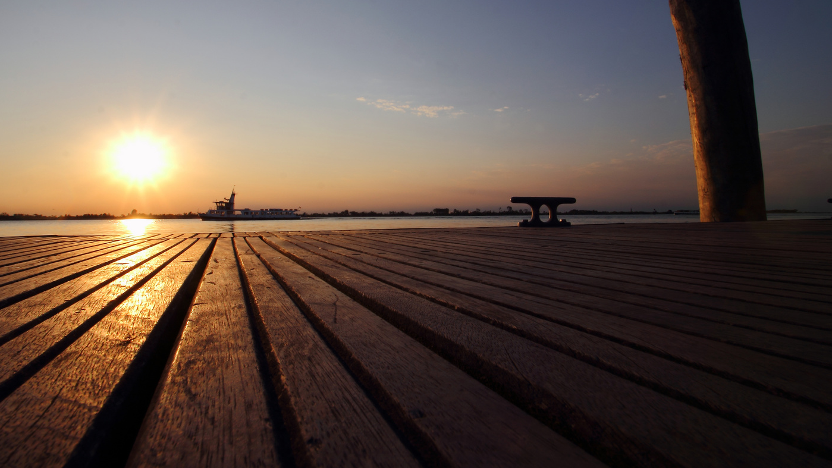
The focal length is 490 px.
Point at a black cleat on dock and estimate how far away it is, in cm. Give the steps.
Location: (550, 209)
Endpoints: (511, 201), (576, 201)
Apparent size = 576 - 511 = 65 px
Real size ≈ 38.5 cm
Depth = focal length * real size / apparent size = 490 * 38.5 / 65 = 290.2 cm
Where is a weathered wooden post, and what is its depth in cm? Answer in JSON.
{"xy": [714, 63], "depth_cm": 287.9}
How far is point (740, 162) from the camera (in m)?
2.79
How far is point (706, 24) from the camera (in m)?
2.93
